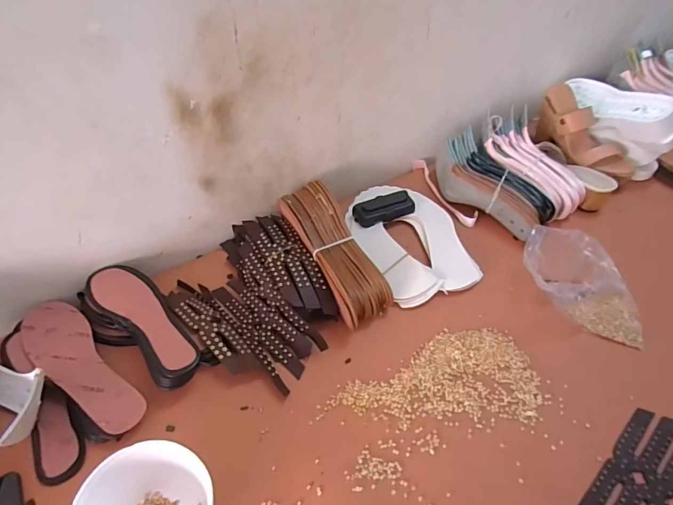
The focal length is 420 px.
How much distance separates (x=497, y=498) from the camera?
46.6cm

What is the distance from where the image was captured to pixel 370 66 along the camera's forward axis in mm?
642

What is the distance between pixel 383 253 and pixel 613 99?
1.868ft

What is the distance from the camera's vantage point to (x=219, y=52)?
0.52 metres

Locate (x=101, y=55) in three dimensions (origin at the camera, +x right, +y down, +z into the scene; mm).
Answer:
(-252, -211, 452)

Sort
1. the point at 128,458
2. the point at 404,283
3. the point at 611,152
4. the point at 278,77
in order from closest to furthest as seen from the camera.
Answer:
the point at 128,458 → the point at 278,77 → the point at 404,283 → the point at 611,152

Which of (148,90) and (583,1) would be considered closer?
(148,90)

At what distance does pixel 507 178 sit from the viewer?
28.88 inches

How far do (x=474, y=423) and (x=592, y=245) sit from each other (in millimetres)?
304

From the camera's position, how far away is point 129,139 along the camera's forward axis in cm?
52.5

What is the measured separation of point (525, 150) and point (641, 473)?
524 mm

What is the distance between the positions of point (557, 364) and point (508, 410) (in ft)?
0.33

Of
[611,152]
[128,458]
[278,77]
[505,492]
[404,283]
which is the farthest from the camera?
[611,152]

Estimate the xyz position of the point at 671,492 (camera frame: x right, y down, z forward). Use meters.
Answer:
(0.369, 0.265, 0.465)

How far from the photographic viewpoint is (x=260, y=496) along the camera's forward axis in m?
0.47

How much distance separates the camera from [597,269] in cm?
58.3

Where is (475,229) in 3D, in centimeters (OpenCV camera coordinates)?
(23.9, -4.0, 72.7)

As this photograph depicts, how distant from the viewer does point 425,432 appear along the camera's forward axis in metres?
0.51

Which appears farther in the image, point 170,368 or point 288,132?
point 288,132

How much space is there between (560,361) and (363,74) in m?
0.50

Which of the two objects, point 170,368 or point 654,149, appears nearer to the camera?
point 170,368

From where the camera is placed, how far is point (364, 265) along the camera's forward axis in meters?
0.62

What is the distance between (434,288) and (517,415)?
20.0 centimetres
